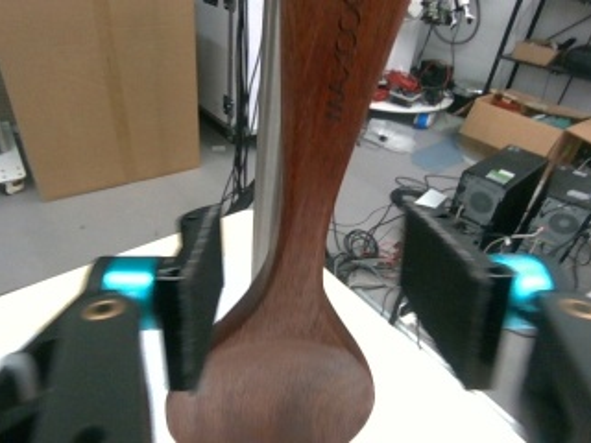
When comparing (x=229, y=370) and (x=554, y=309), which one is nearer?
(x=554, y=309)

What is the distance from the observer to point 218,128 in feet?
8.056

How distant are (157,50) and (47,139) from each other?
22.99 inches

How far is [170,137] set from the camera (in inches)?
74.61

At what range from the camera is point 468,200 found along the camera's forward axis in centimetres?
150.9

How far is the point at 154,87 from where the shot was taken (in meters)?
1.723

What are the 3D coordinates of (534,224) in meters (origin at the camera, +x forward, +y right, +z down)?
(1.447, 0.832, 0.010)

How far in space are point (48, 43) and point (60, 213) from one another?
66.5 cm

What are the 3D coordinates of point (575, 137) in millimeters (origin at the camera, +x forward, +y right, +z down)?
(2086, 1396, -421)

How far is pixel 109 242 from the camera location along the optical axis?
1522 mm

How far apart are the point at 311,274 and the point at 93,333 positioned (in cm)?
5.1

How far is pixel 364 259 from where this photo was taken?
1546 mm

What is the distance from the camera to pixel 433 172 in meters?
2.225

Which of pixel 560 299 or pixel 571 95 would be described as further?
pixel 571 95

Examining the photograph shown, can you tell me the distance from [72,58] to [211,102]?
0.918m

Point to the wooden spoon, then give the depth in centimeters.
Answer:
(313,185), 8.7 centimeters

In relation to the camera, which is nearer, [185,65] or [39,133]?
[39,133]

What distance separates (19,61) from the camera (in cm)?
137.5
